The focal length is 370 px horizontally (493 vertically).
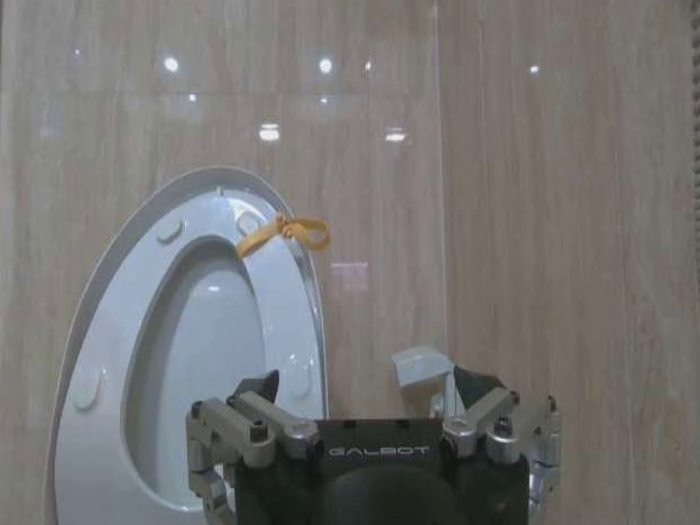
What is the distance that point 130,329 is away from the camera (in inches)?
22.13

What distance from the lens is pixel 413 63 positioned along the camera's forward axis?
3.218 ft

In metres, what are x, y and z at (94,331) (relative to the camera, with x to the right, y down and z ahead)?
(-0.387, 0.079, 0.559)

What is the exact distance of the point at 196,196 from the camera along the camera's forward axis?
0.63 metres

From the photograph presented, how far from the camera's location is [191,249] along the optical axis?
0.59 m

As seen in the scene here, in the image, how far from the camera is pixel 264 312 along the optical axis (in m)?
0.56

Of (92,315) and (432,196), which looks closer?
(92,315)

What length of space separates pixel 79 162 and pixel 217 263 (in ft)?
1.83

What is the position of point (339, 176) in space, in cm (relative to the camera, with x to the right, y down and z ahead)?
(-2.5, -16.5, 94.4)

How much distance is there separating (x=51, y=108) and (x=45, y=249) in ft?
0.85

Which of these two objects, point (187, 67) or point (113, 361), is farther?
point (187, 67)

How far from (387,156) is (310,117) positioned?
0.21m

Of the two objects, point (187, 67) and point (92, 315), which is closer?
point (92, 315)

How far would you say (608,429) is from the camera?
0.39 metres

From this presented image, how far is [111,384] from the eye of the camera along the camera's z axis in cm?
53.3

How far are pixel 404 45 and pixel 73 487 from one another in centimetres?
97.4

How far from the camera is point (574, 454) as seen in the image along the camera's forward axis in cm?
43.7

